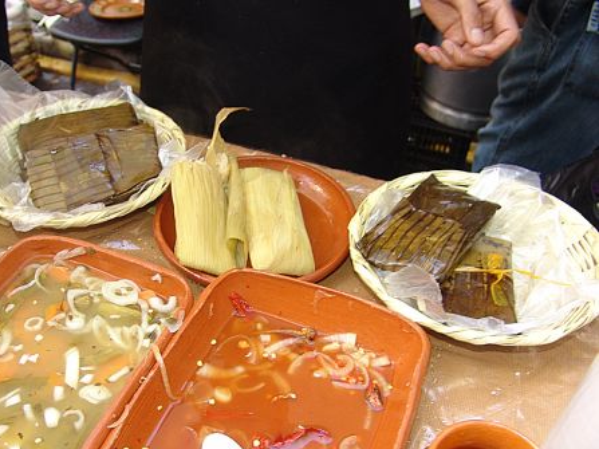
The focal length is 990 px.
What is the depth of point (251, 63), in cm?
143.5
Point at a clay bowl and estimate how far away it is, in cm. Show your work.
Pixel: (314, 209)
Edge pixels: (156, 231), (351, 209)
Apparent span = √((351 - 156)² + (231 - 209)²) = 196 px
Real span ≈ 24.9 cm
Distance = focal length · real span / apparent span = 990 · 24.9 / 196 = 125.8 cm
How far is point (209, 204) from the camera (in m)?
1.205
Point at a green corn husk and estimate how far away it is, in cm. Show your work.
Pixel: (200, 217)
Edge pixels: (189, 161), (211, 272)
Apparent span = √((211 - 189)² + (272 - 161)²) = 113 px
Real span ≈ 13.6 cm
Distance = focal length · real span / apparent span = 990 · 13.6 / 113 = 119.2 cm
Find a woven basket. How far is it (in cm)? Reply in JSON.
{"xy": [59, 219], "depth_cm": 117.9}
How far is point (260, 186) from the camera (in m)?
1.241
